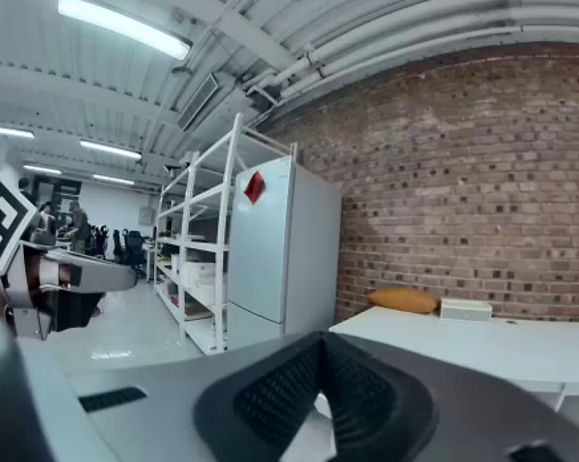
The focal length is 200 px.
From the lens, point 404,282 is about 107 centimetres away.
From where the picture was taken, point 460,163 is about 89 centimetres away.
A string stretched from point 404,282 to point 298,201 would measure 81 centimetres.
